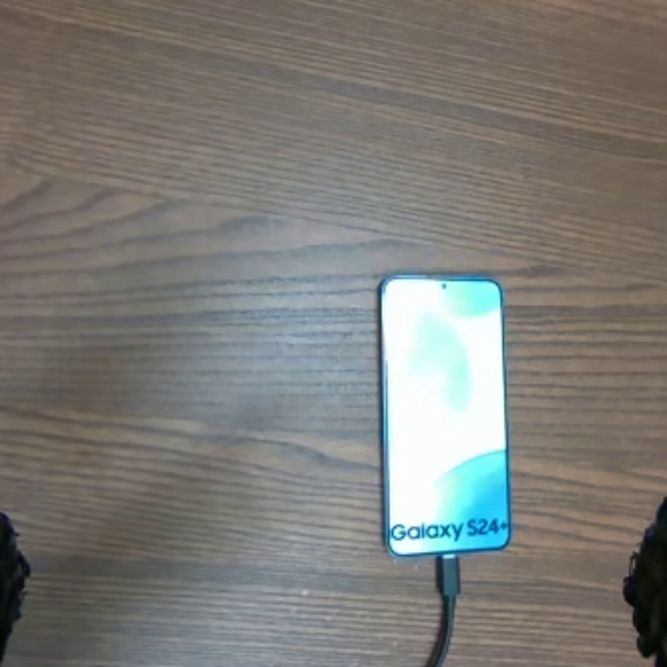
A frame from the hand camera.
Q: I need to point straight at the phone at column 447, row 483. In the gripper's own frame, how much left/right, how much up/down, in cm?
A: right: 6.1, down: 17.3
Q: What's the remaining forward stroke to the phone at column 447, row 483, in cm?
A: 22.1
